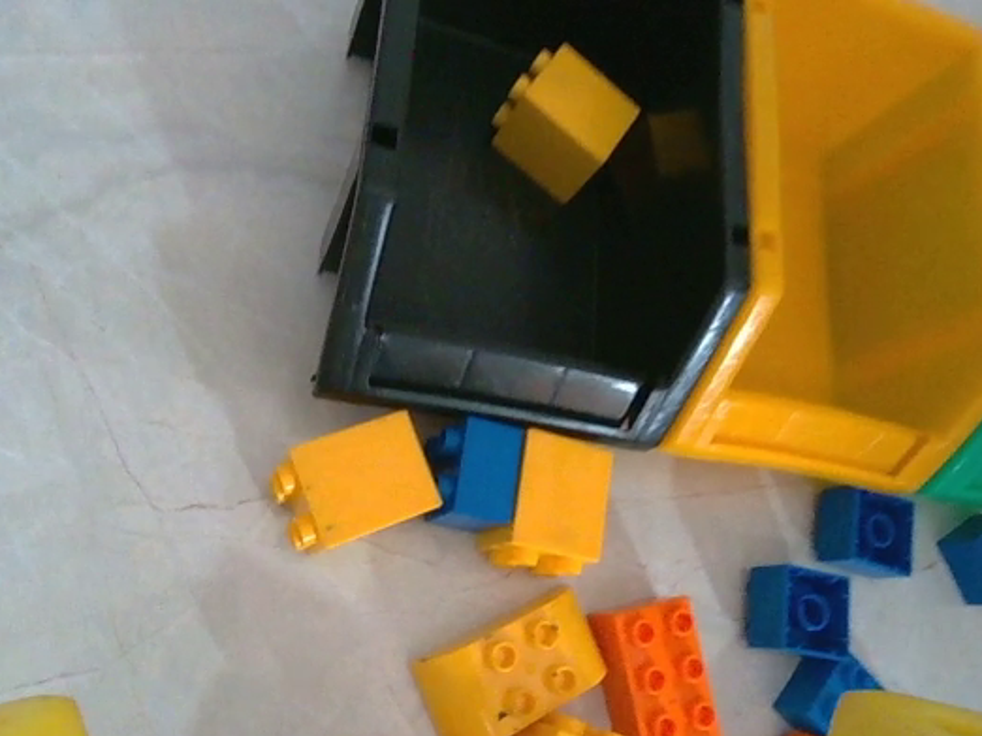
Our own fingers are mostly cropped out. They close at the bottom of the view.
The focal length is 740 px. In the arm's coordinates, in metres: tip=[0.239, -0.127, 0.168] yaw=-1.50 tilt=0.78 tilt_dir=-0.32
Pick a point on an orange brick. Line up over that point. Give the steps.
Orange brick: pixel (655, 686)
Going straight down, the gripper lands at: (279, 681)
Offset right in the image: about 0.122 m
Offset up in the image: about -0.003 m
Image right, in the arm's axes = (cos(yaw), sin(yaw)) = (cos(-1.50), sin(-1.50)) = (0.071, -0.997)
Image up, in the arm's axes = (-sin(yaw), cos(yaw)) = (0.997, 0.071)
Move = offset right * image right + offset up * image up = 0.122 * (0.071, -0.997) + (-0.003) * (0.997, 0.071) = (0.006, -0.122) m
New position = tip + move = (0.239, -0.127) + (0.006, -0.122) = (0.245, -0.249) m
Length of the move = sqrt(0.006^2 + (-0.122)^2) = 0.122 m
Lined up before moving (within 0.02 m)? 0.122 >= 0.02, so no
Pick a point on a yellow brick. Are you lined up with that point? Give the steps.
Yellow brick: pixel (495, 682)
Going straight down, the gripper lands at: (279, 681)
Offset right in the image: about 0.064 m
Offset up in the image: about -0.001 m
Image right, in the arm's axes = (cos(yaw), sin(yaw)) = (cos(-1.50), sin(-1.50)) = (0.071, -0.997)
Image up, in the arm's axes = (-sin(yaw), cos(yaw)) = (0.997, 0.071)
Move = offset right * image right + offset up * image up = 0.064 * (0.071, -0.997) + (-0.001) * (0.997, 0.071) = (0.004, -0.064) m
New position = tip + move = (0.239, -0.127) + (0.004, -0.064) = (0.243, -0.191) m
Length of the move = sqrt(0.004^2 + (-0.064)^2) = 0.064 m
Lined up (within 0.02 m)? 0.064 >= 0.02, so no
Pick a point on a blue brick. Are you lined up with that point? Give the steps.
Blue brick: pixel (796, 607)
Going straight down, the gripper lands at: (279, 681)
Offset right in the image: about 0.185 m
Offset up in the image: about 0.024 m
Image right, in the arm's axes = (cos(yaw), sin(yaw)) = (cos(-1.50), sin(-1.50)) = (0.071, -0.997)
Image up, in the arm's axes = (-sin(yaw), cos(yaw)) = (0.997, 0.071)
Move = offset right * image right + offset up * image up = 0.185 * (0.071, -0.997) + 0.024 * (0.997, 0.071) = (0.037, -0.183) m
New position = tip + move = (0.239, -0.127) + (0.037, -0.183) = (0.276, -0.310) m
Length of the move = sqrt(0.037^2 + (-0.183)^2) = 0.187 m
Lined up (within 0.02 m)? 0.187 >= 0.02, so no
